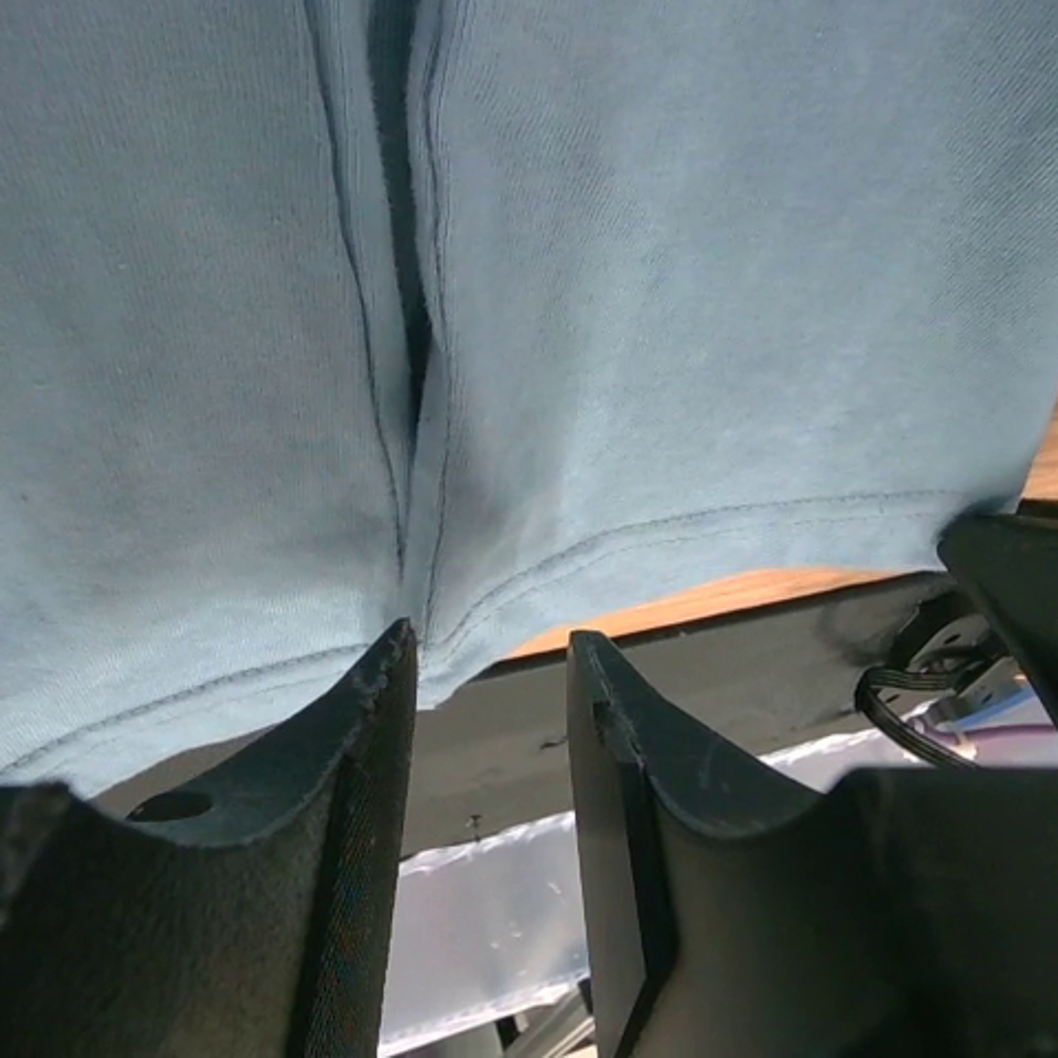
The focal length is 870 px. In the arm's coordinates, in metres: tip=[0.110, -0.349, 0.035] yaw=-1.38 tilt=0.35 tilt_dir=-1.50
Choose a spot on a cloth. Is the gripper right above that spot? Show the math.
Cloth: at (757, 270)
Spot straight below the gripper: (471, 580)
Error right in the picture ≈ 0.049 m
Error up in the picture ≈ 0.051 m
Picture right, in the arm's axes = (cos(yaw), sin(yaw)) = (cos(-1.38), sin(-1.38)) = (0.190, -0.982)
Picture up, in the arm's axes = (-sin(yaw), cos(yaw)) = (0.982, 0.190)
Move = error right * picture right + error up * picture up = 0.049 * (0.190, -0.982) + 0.051 * (0.982, 0.190) = (0.059, -0.038) m
New position = tip + move = (0.110, -0.349) + (0.059, -0.038) = (0.169, -0.387) m
Distance to move = sqrt(0.059^2 + (-0.038)^2) = 0.070 m
Lined up (within 0.02 m)? 0.070 >= 0.02, so no
